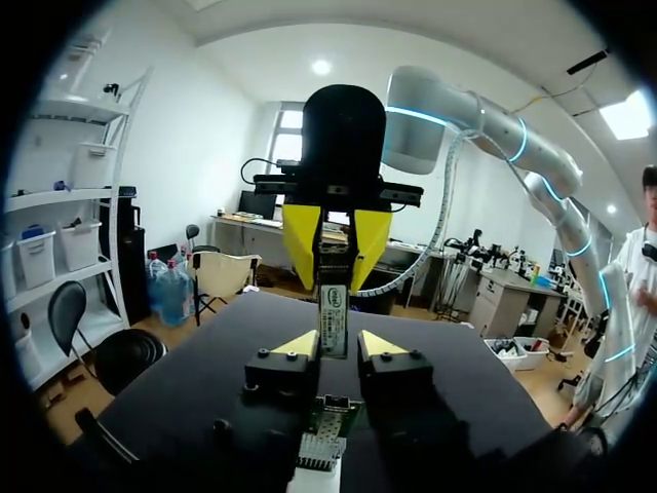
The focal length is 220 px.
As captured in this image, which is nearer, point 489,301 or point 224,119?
point 489,301

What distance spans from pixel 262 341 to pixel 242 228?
2919 mm

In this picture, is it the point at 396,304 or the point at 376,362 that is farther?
the point at 396,304

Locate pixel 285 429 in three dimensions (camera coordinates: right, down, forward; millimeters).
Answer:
(-17, 57, 49)

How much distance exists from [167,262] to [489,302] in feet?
8.806

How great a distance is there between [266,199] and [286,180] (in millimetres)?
3005

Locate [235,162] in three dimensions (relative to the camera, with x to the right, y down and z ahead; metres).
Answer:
(-1.468, -1.261, 2.651)

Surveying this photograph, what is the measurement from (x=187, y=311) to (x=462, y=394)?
1.820m

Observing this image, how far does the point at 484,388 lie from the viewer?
0.929 ft

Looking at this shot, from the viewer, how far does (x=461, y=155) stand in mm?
2520

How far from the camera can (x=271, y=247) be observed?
3009 mm

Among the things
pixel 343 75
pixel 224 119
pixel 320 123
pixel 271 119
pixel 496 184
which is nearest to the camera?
pixel 320 123

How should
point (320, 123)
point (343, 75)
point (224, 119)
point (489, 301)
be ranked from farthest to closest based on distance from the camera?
point (224, 119) → point (343, 75) → point (489, 301) → point (320, 123)

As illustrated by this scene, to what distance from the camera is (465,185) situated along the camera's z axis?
2564mm

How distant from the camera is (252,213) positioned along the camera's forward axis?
296.8cm

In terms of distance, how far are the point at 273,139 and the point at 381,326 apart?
3322 millimetres

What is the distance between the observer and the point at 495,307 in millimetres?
1429

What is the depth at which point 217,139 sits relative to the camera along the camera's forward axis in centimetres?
212.5

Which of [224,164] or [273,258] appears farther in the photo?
[273,258]

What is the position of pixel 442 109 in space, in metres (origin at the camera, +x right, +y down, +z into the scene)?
(0.147, -0.200, 0.230)

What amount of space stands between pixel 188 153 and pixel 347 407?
2.593m

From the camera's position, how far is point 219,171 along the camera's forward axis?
93.04 inches

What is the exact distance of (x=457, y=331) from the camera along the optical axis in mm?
524
